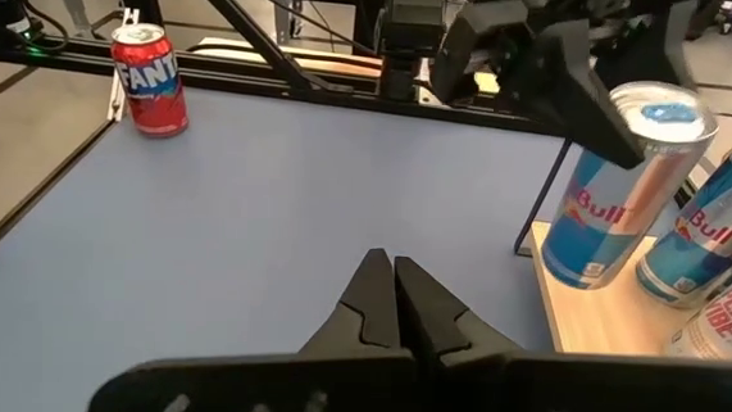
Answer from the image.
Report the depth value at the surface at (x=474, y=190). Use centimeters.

50.7

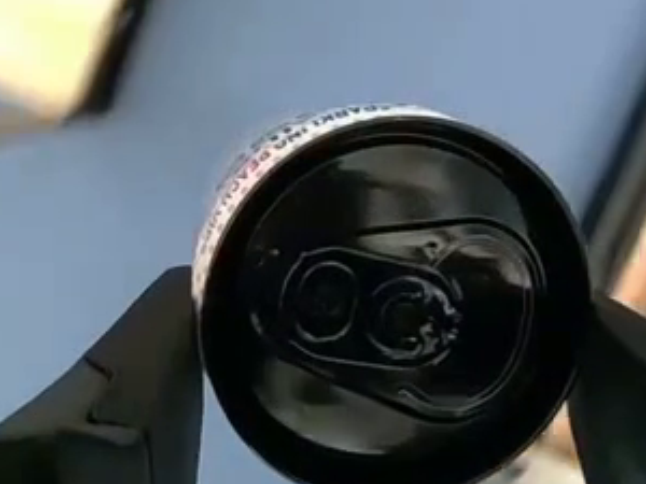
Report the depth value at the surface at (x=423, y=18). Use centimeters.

26.8

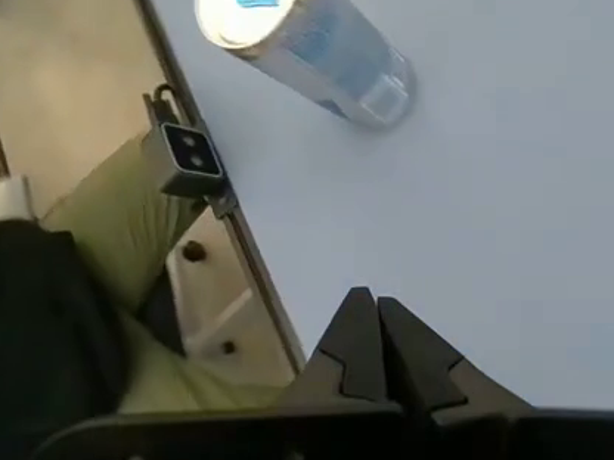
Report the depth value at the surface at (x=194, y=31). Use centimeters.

41.8

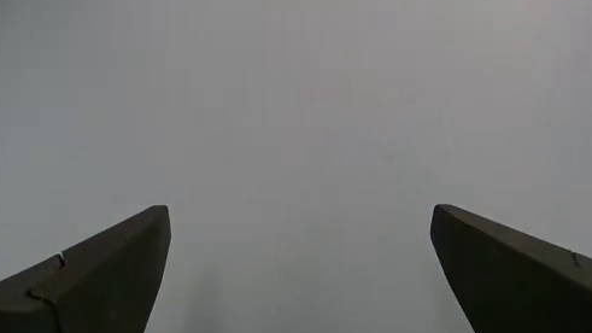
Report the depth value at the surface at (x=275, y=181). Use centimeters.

16.3

